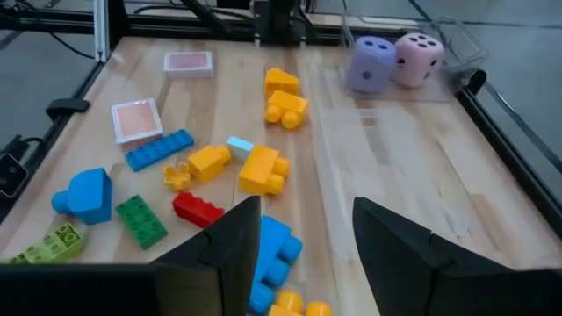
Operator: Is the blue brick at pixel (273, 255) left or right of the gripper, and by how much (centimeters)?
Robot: left by 1.9 cm
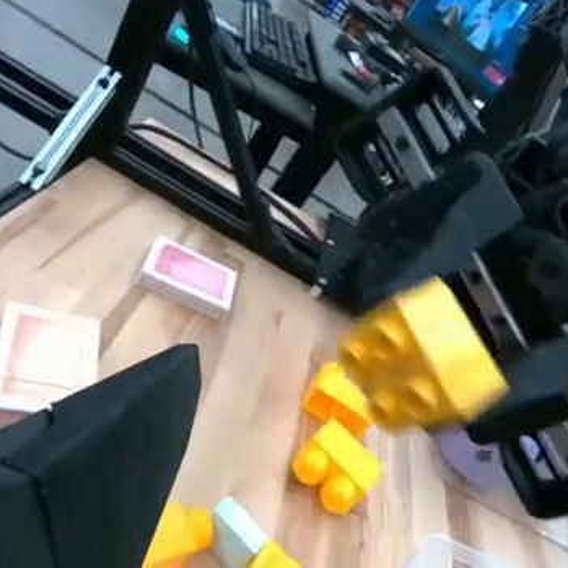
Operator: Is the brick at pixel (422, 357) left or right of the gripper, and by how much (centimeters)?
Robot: right by 1.1 cm
